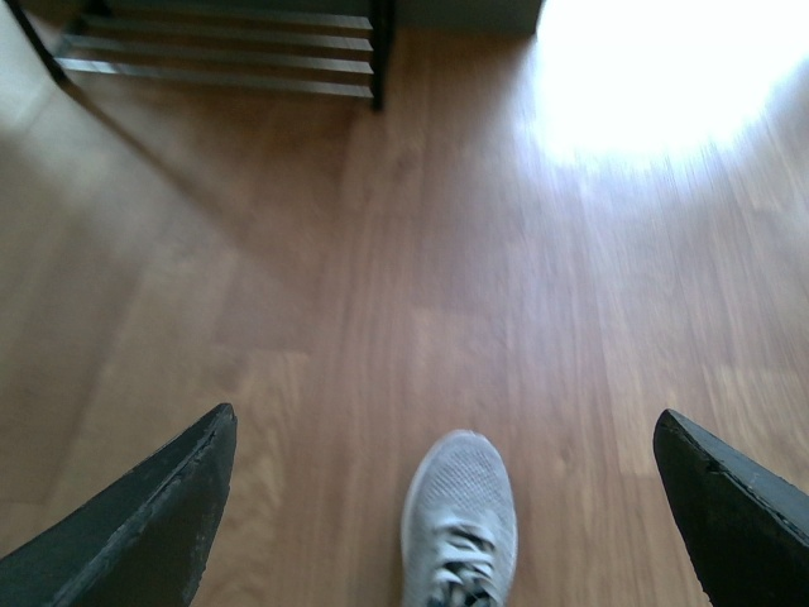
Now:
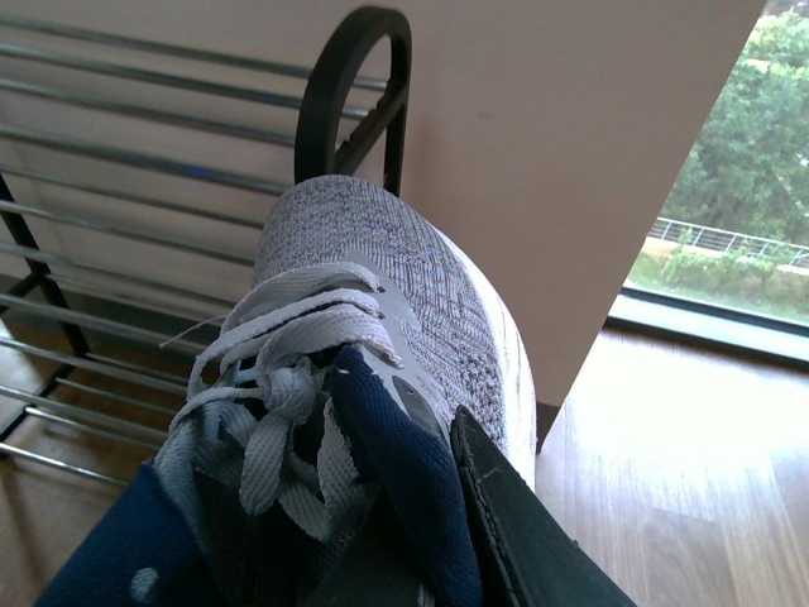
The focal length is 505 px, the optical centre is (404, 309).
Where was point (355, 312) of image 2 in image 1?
moved
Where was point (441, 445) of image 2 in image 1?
on the gripper
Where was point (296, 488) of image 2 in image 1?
moved
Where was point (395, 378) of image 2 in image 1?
moved
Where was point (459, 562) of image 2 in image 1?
on the gripper
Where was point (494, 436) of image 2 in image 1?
moved
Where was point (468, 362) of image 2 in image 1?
moved
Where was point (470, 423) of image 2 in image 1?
on the gripper
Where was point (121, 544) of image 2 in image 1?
on the gripper
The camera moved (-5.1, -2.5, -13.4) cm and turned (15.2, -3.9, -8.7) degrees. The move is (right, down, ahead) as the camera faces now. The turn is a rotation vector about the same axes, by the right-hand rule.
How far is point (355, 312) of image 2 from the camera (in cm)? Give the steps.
Match in image 1: it moved, so can't triangulate
Estimated depth ≈ 9.5 cm
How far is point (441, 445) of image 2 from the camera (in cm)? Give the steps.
Match in image 1: it moves with the camera, so can't triangulate
Estimated depth ≈ 7.6 cm
